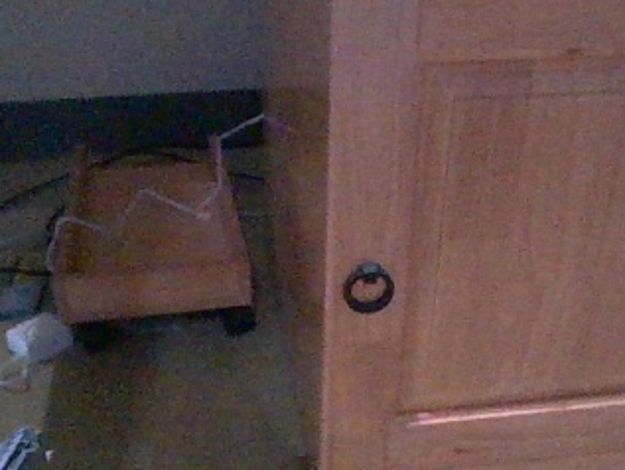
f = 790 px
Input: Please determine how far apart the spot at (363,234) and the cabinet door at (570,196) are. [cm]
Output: 16.7cm
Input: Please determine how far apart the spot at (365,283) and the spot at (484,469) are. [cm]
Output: 24.9cm
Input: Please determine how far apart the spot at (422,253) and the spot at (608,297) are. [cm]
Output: 17.8cm
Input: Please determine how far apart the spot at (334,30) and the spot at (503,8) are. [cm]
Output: 11.6cm
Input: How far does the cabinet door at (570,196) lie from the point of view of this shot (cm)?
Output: 62.6cm
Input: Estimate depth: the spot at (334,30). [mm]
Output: 531mm
